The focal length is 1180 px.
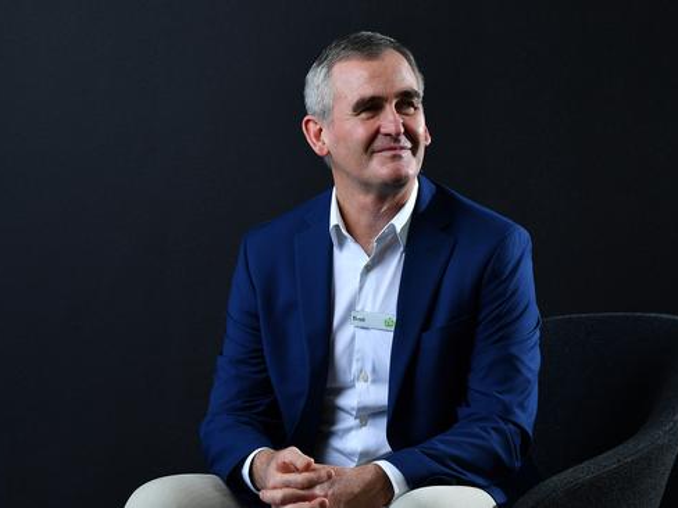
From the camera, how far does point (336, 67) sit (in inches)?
98.0

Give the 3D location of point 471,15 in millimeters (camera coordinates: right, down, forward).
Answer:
(372, -668, 3317)

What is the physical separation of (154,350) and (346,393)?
1.08m

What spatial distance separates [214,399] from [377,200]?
56cm

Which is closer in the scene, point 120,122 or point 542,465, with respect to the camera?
point 542,465

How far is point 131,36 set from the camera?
3.33 m

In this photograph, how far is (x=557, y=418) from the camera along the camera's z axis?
108 inches

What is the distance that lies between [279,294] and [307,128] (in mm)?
380

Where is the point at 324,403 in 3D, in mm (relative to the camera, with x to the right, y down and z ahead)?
(-31, 317, 2510)

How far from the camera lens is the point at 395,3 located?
10.9 feet

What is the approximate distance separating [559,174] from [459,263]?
1.02 metres

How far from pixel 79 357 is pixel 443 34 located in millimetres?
1391

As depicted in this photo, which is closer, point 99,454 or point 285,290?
point 285,290

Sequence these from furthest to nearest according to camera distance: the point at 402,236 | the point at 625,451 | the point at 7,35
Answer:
the point at 7,35 > the point at 402,236 > the point at 625,451

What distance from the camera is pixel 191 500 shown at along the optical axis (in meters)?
2.33

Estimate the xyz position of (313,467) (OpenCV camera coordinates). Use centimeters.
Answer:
(-5, 40, 222)

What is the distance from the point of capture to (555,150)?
3.34 metres

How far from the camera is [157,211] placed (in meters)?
3.39

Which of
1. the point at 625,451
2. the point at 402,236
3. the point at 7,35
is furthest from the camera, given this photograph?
the point at 7,35

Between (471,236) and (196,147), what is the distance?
118 cm

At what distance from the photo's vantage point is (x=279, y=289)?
8.36 feet

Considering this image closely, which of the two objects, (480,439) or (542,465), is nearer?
(480,439)

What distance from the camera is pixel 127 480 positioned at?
348 centimetres
